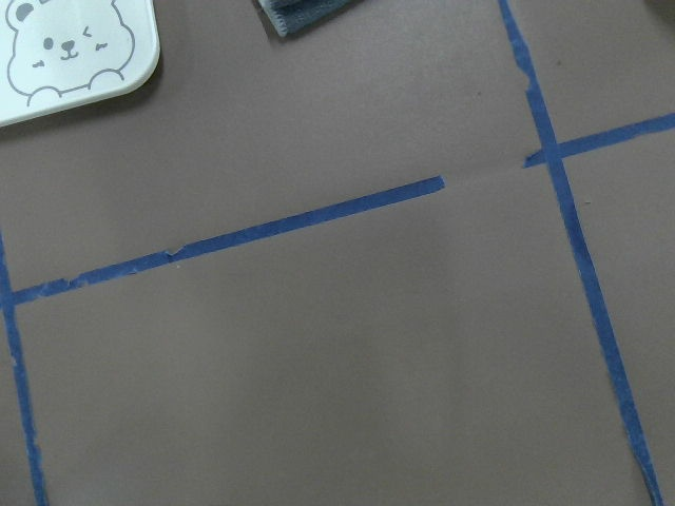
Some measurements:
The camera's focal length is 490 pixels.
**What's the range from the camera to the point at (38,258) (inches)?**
14.0 in.

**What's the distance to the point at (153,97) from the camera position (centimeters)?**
35.5 cm.

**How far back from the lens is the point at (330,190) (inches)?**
13.2 in.

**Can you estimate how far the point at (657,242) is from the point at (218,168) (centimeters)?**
29.4 cm.

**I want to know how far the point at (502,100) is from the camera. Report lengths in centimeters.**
32.6 cm.

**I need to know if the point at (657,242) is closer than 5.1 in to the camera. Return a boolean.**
False

